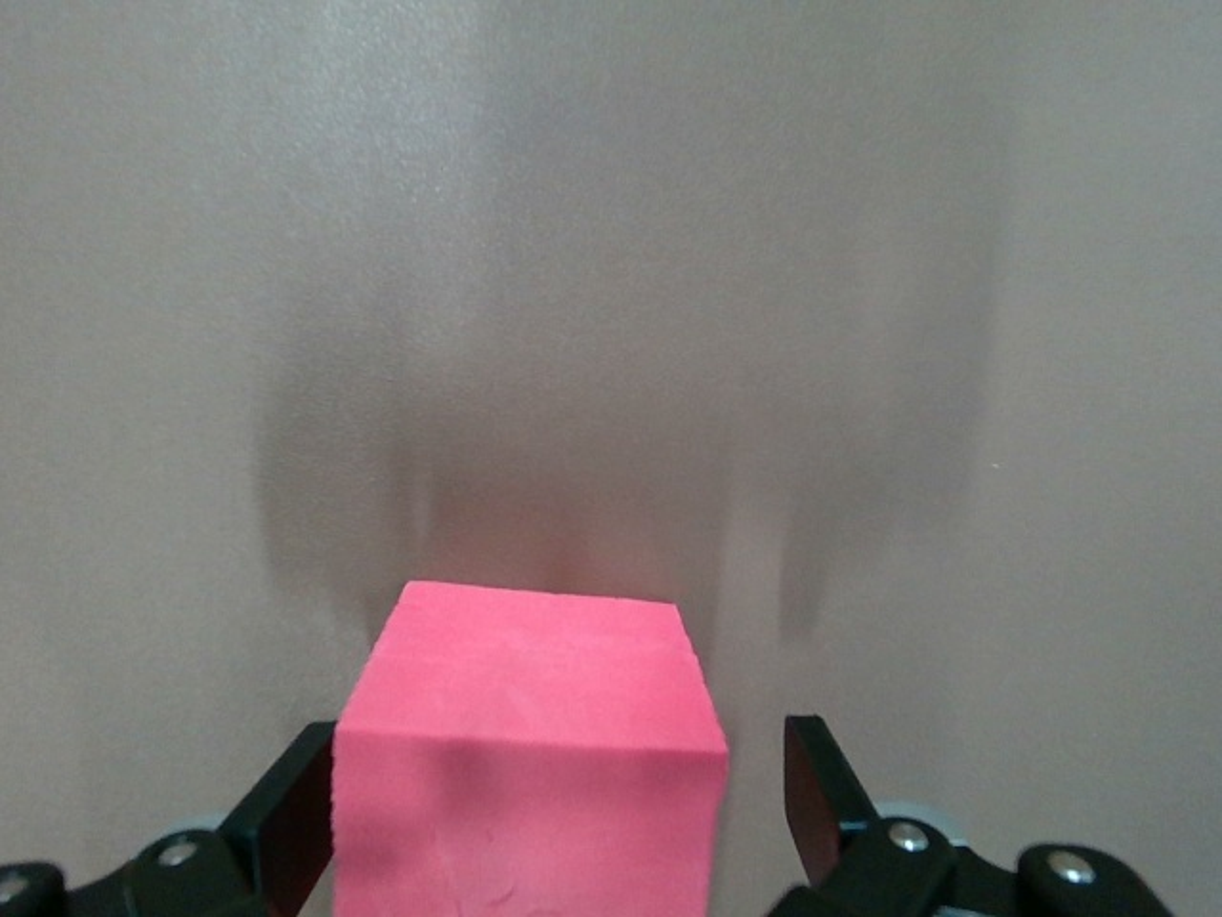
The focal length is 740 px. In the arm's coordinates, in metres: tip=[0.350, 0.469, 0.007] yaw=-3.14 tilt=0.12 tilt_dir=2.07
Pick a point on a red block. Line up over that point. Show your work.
Red block: at (535, 765)
Going straight down, the gripper lands at: (567, 704)
Offset right in the picture ≈ -0.004 m
Offset up in the picture ≈ 0.027 m, after correcting for the viewing angle (in raw pixels, the point is below the landing spot)
Picture right, in the arm's axes = (cos(yaw), sin(yaw)) = (cos(-3.14), sin(-3.14)) = (-1.000, -0.002)
Picture up, in the arm's axes = (-sin(yaw), cos(yaw)) = (0.002, -1.000)
Move = offset right × picture right + offset up × picture up = -0.004 × (-1.000, -0.002) + 0.027 × (0.002, -1.000) = (0.004, -0.027) m
Target = tip + move = (0.350, 0.469) + (0.004, -0.027) = (0.354, 0.442) m
Length of the move = √(0.004² + (-0.027)²) = 0.027 m
Lined up to begin with (within 0.02 m)? 0.027 ≥ 0.02, so no
